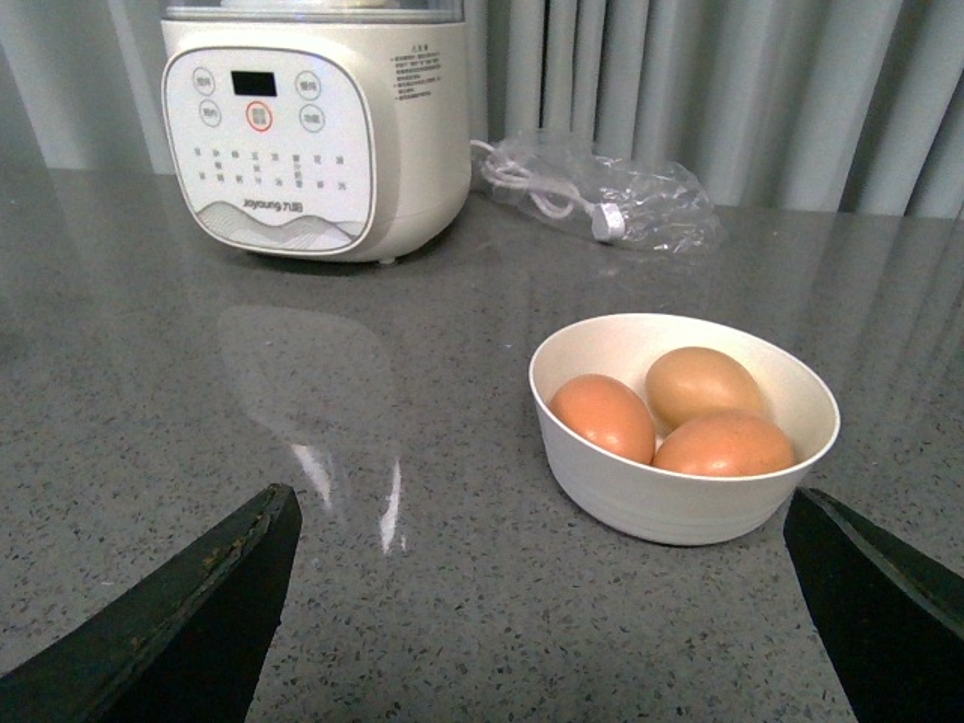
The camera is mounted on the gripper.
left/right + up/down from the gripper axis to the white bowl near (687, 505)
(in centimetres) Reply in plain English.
It's 6.1 centimeters right and 7.1 centimeters down.
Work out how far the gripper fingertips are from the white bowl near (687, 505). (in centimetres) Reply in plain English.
Close to 12.1 centimeters.
